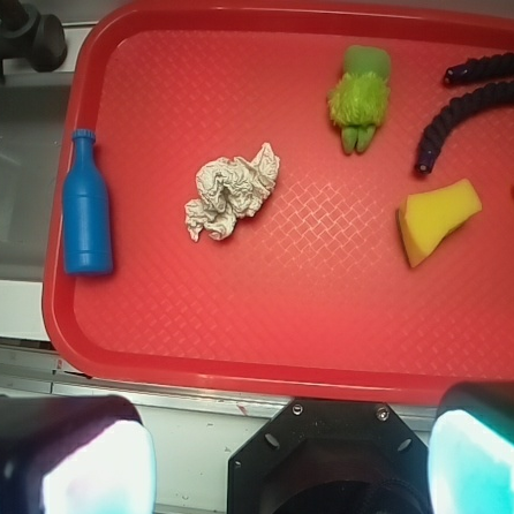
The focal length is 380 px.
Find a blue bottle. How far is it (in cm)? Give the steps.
Pixel: (87, 217)
Edges: (63, 202), (108, 201)
Apparent size = √((108 − 63)² + (202 − 201)²) = 45 px
Physical size ≈ 3.2 cm
Distance = focal length × physical size ÷ apparent size = 380 × 3.2 ÷ 45 = 27.0 cm
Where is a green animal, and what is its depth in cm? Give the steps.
Pixel: (360, 97)
Edges: (350, 153), (366, 46)
Apparent size = √((366 − 350)² + (153 − 46)²) = 108 px
Physical size ≈ 8.0 cm
Distance = focal length × physical size ÷ apparent size = 380 × 8.0 ÷ 108 = 28.1 cm
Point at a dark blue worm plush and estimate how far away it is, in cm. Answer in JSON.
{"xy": [490, 99], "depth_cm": 28.4}
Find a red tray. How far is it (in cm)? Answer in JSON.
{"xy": [310, 323], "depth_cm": 28.6}
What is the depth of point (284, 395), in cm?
28.2
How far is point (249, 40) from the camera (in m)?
0.308
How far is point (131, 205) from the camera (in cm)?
29.9
